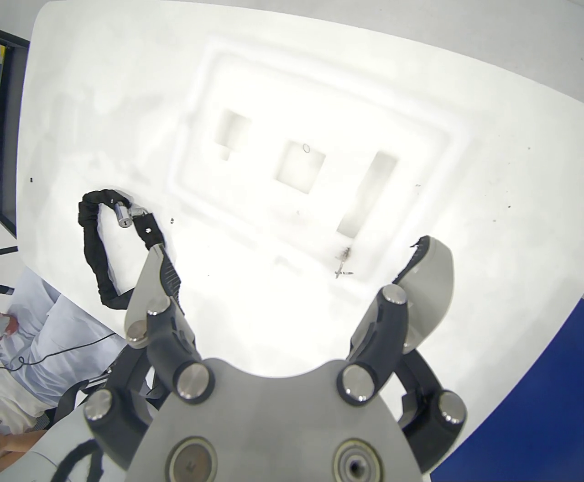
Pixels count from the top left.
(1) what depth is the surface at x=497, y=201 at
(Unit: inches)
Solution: 9.0 inches
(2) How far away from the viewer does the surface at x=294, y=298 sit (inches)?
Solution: 12.5 inches
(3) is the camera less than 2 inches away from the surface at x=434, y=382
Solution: No
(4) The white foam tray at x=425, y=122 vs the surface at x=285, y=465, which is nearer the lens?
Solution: The surface at x=285, y=465
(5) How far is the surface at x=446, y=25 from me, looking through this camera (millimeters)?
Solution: 213 millimeters
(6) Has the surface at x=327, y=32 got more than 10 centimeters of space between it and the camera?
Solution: Yes
